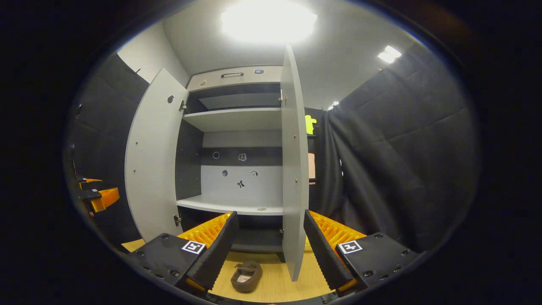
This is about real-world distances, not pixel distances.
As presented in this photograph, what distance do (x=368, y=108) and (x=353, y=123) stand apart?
9.50 inches

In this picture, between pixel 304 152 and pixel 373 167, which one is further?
pixel 373 167

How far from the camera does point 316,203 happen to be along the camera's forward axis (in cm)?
109.6

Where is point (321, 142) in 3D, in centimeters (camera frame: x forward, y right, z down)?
(132.1, 50.7, -15.4)

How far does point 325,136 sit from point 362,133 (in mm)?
457

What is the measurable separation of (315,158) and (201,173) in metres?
0.985

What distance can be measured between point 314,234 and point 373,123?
3.636 ft

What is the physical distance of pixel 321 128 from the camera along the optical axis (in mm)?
1406

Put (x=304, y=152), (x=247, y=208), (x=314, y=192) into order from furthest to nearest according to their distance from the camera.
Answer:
(x=314, y=192) → (x=247, y=208) → (x=304, y=152)

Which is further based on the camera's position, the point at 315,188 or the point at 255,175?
the point at 315,188

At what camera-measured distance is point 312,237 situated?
10.7 centimetres

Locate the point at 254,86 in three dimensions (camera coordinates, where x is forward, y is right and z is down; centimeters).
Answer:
(64.5, -9.7, -42.6)

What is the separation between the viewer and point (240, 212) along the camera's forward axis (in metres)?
0.440

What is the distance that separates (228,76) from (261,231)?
3.202 ft

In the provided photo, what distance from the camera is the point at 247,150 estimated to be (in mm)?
814

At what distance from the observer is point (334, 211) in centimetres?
106.9

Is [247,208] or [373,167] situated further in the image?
[373,167]

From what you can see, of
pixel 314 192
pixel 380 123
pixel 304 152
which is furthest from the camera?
pixel 314 192

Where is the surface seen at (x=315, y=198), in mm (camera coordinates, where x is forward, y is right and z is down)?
(1111, 387, 425)

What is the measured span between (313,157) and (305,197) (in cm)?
106.8

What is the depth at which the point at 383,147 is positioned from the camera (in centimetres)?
71.8

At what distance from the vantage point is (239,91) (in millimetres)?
687

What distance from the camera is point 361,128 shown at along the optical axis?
960 millimetres
